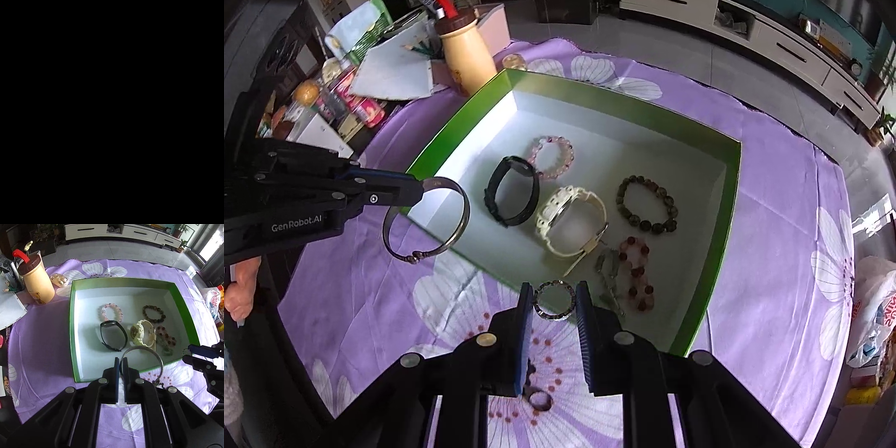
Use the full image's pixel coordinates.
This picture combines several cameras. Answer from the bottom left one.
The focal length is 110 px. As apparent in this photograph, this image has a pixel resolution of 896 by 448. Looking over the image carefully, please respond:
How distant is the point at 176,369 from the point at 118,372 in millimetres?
229

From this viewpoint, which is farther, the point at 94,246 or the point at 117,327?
the point at 94,246

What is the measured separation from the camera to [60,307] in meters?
0.26

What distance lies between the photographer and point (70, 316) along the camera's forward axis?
177 millimetres

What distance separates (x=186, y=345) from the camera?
23.9 cm

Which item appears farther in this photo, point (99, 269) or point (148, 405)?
point (99, 269)

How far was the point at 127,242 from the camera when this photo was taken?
1201 millimetres

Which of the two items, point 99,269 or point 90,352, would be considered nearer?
point 90,352

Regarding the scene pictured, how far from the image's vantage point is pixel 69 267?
307 millimetres

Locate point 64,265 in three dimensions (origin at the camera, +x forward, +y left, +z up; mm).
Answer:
(297, 182, 256)

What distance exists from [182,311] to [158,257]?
1.58 meters

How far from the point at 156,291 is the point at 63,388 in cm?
36.0

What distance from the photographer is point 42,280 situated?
0.19 m

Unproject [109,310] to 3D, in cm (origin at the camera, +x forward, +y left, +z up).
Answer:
(26.9, 0.6, 6.7)

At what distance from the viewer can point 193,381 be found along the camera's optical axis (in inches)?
9.18

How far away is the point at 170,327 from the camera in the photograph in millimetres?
272

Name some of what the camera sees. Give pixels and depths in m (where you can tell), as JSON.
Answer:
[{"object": "black watch", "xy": [114, 336], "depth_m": 0.248}, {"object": "pink bead bracelet", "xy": [110, 312]}, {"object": "purple flowered cloth", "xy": [43, 336], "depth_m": 0.229}, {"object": "earbud case", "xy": [59, 280], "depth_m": 0.268}, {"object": "cream watch", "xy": [142, 333], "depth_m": 0.215}, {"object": "dark bead bracelet", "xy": [154, 313]}]

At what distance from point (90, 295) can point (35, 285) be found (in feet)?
0.51
